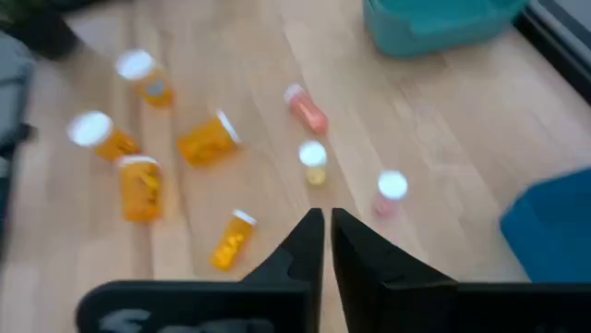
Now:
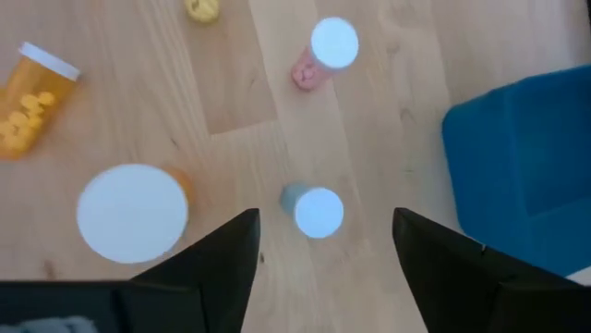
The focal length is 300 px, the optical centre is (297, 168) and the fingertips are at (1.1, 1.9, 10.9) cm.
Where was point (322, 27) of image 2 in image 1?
[383, 179]
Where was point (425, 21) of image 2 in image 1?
[460, 156]
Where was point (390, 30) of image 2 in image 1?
[435, 168]
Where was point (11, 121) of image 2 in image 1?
[223, 251]
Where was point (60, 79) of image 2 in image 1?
[247, 225]
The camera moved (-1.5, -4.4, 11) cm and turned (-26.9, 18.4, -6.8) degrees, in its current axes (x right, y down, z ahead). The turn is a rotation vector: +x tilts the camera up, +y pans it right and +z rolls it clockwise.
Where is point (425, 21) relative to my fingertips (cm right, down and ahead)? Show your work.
In image 1: (460, 156)
Lens distortion: small
Without the rotation = (460, 156) rotated by (26.9, -18.4, 6.8) degrees = (370, 26)
Disparity in x = 370 - 425 = -55 px
Pixels from centre = 370 - 297 = 73 px
Depth = (focal length * move right - pixels from centre * move ahead) / disparity = (300 * (-1.5) - 73 * 11) / (-55) = (-450 - 803) / (-55) = -1253 / (-55) = 22.8 cm
Right of the camera = (x - centre x) * depth / focal length = (425 - 297) * 22.8 / 300 = 9.7 cm
Down from the camera = (y - centre y) * depth / focal length = (21 - 168) * 22.8 / 300 = -11.2 cm
Offset = (right, down, depth) - fingertips = (9.7, -11.2, 22.8) - (1.1, 1.9, 10.9) = (8.6, -13.1, 11.9) cm
Would closing now pinch that exact spot? no
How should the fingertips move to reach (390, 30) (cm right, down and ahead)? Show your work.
In image 1: (435, 168)
Lens distortion: small
Without the rotation = (435, 168) rotated by (26.9, -18.4, 6.8) degrees = (345, 34)
Disparity in x = 345 - 390 = -45 px
Pixels from centre = 345 - 297 = 48 px
Depth = (focal length * move right - pixels from centre * move ahead) / disparity = (300 * (-1.5) - 48 * 11) / (-45) = (-450 - 528) / (-45) = -978 / (-45) = 21.7 cm
Right of the camera = (x - centre x) * depth / focal length = (390 - 297) * 21.7 / 300 = 6.7 cm
Down from the camera = (y - centre y) * depth / focal length = (30 - 168) * 21.7 / 300 = -10.0 cm
Offset = (right, down, depth) - fingertips = (6.7, -10.0, 21.7) - (1.1, 1.9, 10.9) = (5.6, -11.9, 10.8) cm
Would closing now pinch that exact spot? no
